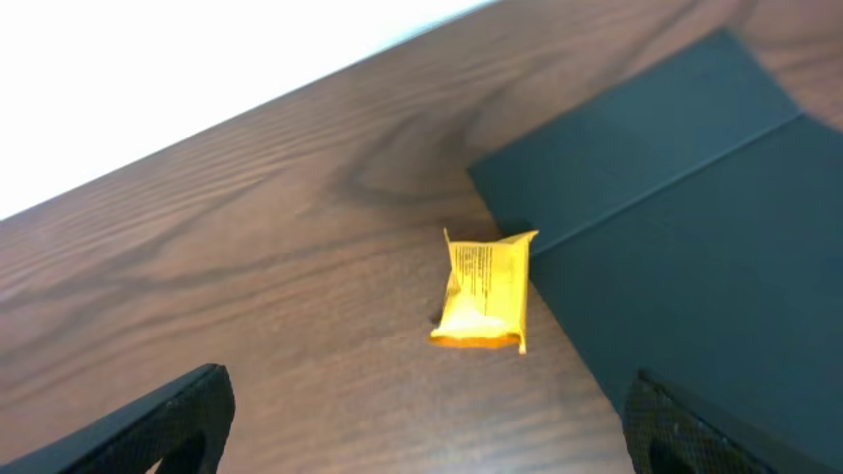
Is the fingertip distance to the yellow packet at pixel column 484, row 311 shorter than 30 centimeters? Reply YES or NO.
YES

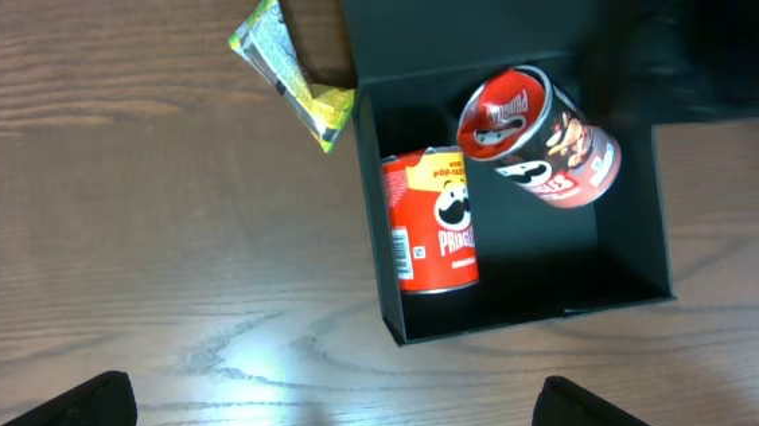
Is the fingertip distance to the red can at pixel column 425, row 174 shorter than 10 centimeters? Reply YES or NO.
NO

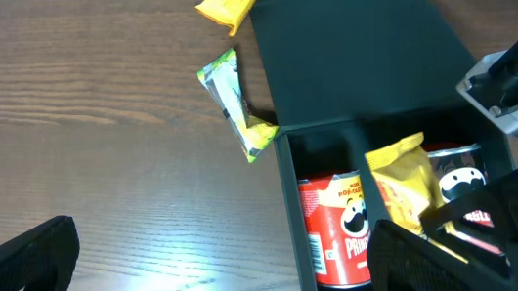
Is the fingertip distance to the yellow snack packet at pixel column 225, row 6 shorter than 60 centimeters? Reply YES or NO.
YES

